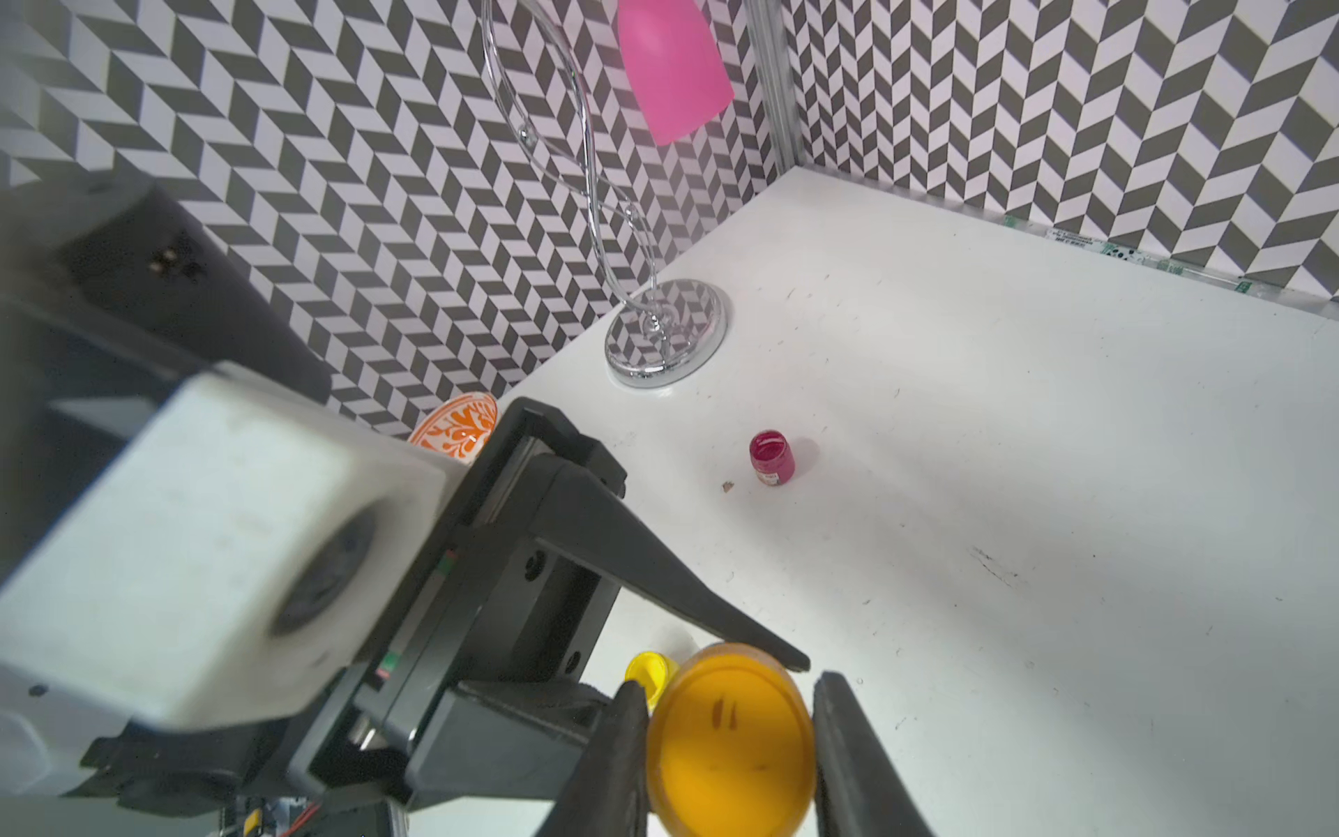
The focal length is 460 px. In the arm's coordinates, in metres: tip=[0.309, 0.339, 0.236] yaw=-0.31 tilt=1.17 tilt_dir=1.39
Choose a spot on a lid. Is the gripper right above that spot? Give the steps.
Lid: pixel (729, 762)
Spot straight below the gripper: (728, 707)
Gap right in the picture ≈ 0.000 m
Gap up in the picture ≈ -0.009 m
Picture right, in the arm's axes = (cos(yaw), sin(yaw)) = (cos(-0.31), sin(-0.31)) = (0.952, -0.305)
Picture up, in the arm's axes = (-sin(yaw), cos(yaw)) = (0.305, 0.952)
Move = gap right × picture right + gap up × picture up = 0.000 × (0.952, -0.305) + (-0.009) × (0.305, 0.952) = (-0.003, -0.009) m
New position = tip + move = (0.309, 0.339) + (-0.003, -0.009) = (0.306, 0.330) m
Length of the move = √((-0.003)² + (-0.009)²) = 0.009 m
Lined up (within 0.02 m)? 0.009 < 0.02, so yes
